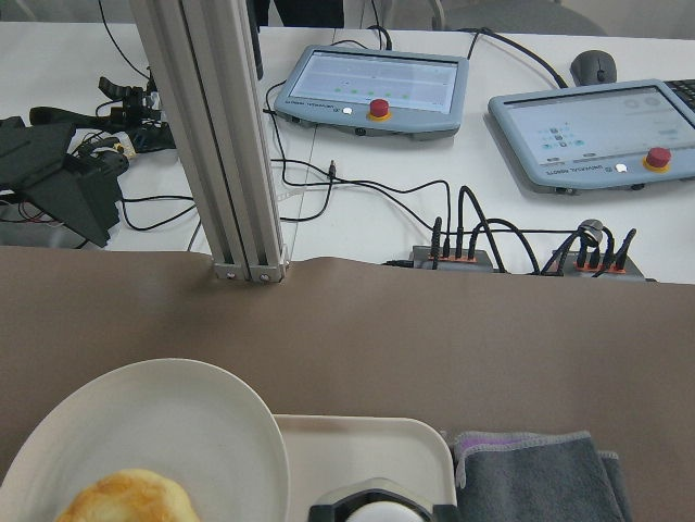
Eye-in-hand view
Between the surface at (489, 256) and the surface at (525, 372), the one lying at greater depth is the surface at (489, 256).
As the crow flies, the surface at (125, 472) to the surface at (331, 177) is 49cm.
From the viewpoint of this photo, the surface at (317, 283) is 49cm away.
